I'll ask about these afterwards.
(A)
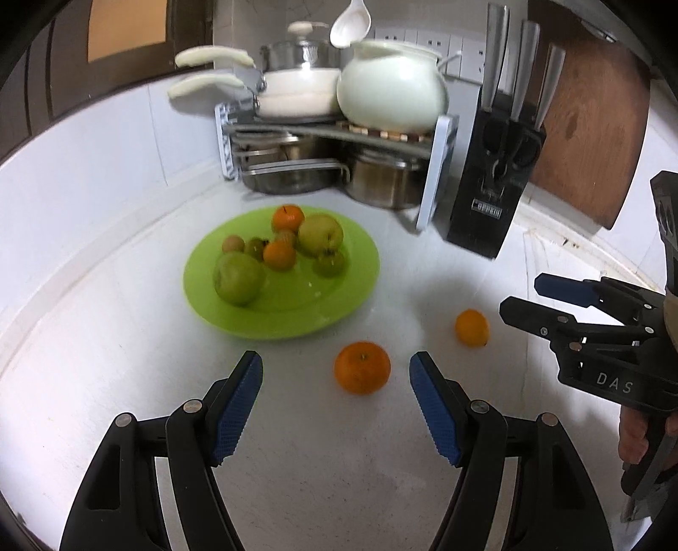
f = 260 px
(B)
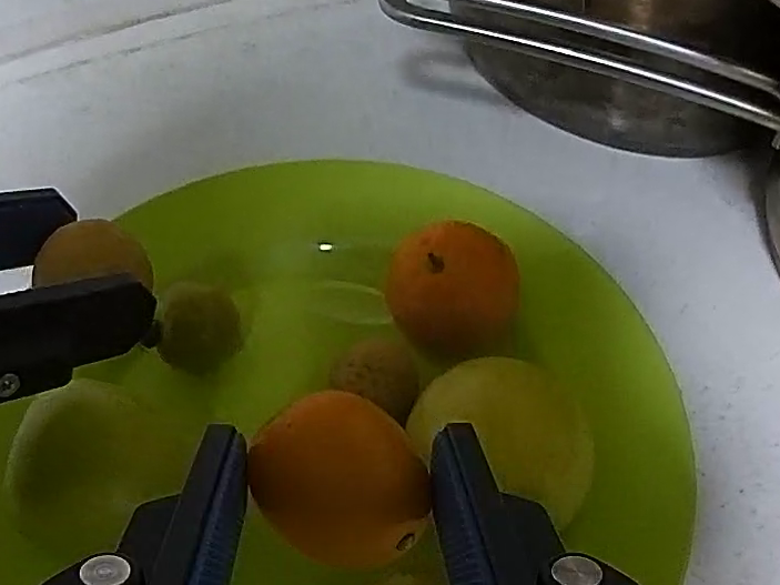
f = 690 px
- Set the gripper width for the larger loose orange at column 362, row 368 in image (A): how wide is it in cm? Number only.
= 4.2
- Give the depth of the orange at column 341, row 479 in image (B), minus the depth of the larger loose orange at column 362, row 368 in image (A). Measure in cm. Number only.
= -6.4
